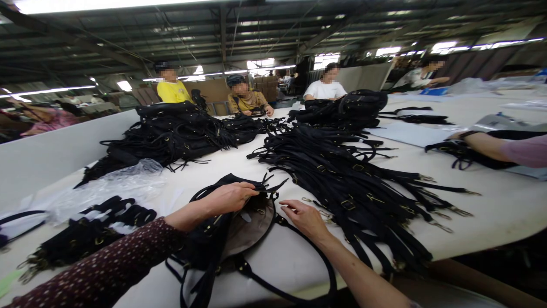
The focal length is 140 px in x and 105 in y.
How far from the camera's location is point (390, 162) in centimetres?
67.0

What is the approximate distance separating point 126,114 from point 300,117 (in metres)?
1.200

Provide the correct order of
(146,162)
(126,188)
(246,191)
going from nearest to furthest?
1. (246,191)
2. (126,188)
3. (146,162)

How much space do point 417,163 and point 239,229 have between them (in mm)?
775

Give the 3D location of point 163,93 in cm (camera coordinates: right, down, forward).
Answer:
(-120.4, -87.9, 134.3)

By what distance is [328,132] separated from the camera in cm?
83.5

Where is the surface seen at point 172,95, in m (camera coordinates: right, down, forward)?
(-1.115, -0.865, 1.372)

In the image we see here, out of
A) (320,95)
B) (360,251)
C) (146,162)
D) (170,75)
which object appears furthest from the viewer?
(320,95)

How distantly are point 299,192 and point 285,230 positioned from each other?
17.3 cm

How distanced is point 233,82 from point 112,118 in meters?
1.097

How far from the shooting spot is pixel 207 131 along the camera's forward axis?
0.841 meters

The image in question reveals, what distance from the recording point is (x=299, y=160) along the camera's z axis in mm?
607

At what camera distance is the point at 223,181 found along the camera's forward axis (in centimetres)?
49.2

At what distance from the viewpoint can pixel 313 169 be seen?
56.5cm

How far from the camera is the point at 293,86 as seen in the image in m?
6.445

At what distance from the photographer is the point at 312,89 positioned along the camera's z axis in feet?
6.214

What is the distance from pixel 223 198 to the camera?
0.276m

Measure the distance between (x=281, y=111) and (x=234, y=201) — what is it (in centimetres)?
140.0

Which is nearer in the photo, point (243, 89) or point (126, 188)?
point (126, 188)

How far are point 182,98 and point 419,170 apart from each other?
2.029m

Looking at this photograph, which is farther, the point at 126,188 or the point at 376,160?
the point at 376,160

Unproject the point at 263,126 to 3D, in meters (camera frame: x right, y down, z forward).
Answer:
(-0.081, -0.283, 1.087)

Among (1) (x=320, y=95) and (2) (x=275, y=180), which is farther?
(1) (x=320, y=95)
